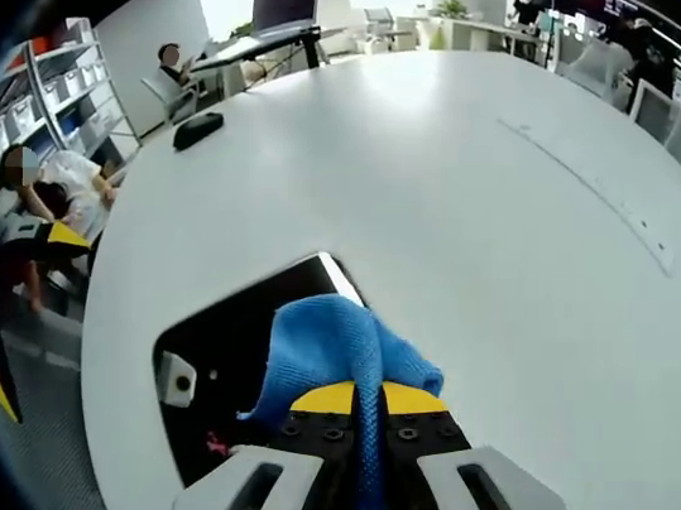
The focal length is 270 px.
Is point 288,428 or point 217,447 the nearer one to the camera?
point 288,428

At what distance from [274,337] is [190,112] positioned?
2331mm

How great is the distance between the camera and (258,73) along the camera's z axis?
9.648ft

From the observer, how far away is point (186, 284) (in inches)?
7.58

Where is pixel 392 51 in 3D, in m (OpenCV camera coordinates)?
(0.739, -3.210, 3.222)

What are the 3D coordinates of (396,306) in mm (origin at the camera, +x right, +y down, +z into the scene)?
(33, 31, 155)

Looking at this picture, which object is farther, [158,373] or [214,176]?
[214,176]

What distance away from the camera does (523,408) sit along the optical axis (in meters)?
0.102

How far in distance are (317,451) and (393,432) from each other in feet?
0.083

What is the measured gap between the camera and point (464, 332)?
13.7 centimetres

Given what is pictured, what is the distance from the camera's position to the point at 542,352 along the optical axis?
117 millimetres

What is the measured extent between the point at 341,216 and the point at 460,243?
0.300ft

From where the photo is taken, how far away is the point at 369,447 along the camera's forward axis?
79 millimetres

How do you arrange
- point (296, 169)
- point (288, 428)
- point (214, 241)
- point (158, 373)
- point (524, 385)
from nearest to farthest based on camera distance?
point (288, 428) → point (524, 385) → point (158, 373) → point (214, 241) → point (296, 169)

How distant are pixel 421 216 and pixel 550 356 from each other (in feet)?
0.444

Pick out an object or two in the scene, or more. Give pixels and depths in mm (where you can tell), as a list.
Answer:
- dark rectangular mirror (221,347)
- blue cleaning cloth (335,341): 122 mm
- round white table (468,183): 209 mm

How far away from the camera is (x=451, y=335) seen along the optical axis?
13.8cm

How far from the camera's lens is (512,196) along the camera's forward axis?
0.634 ft
